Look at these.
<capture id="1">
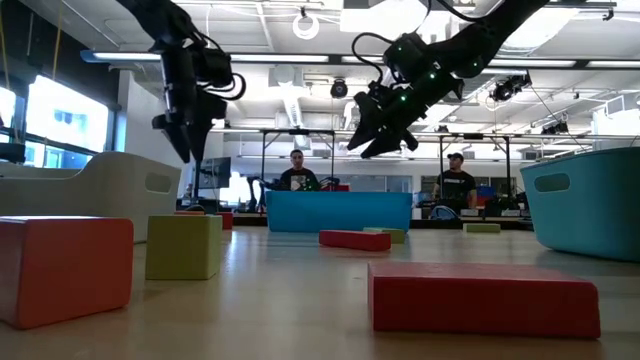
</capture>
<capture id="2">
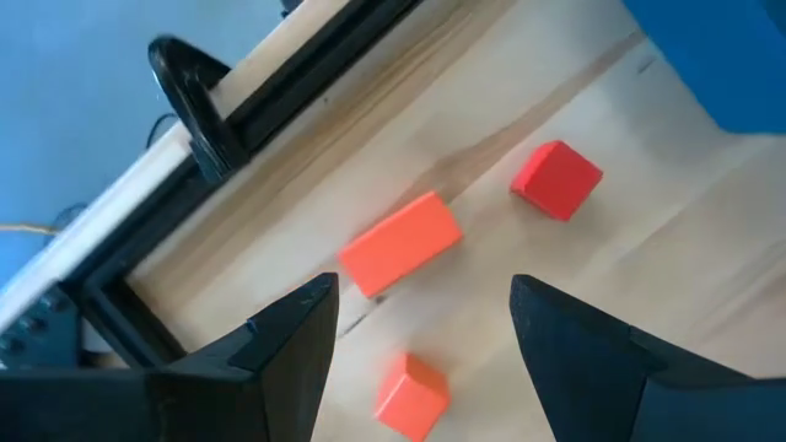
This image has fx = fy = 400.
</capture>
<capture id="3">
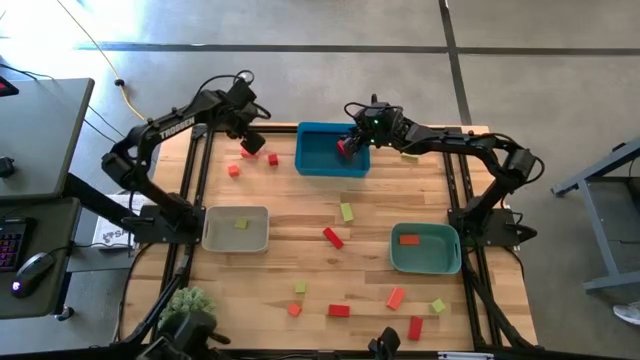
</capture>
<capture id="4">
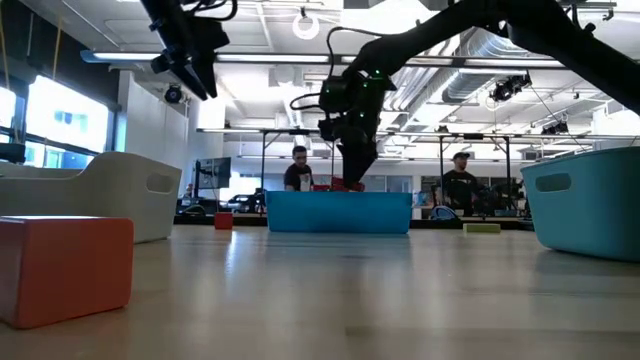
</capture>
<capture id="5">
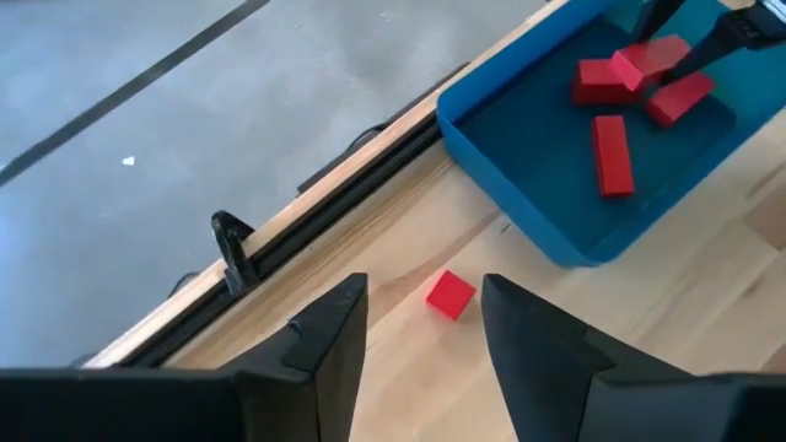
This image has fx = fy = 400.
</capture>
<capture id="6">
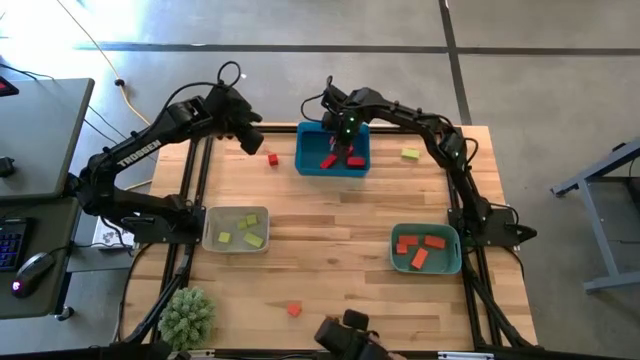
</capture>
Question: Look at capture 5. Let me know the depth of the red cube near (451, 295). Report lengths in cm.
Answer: 31.6 cm

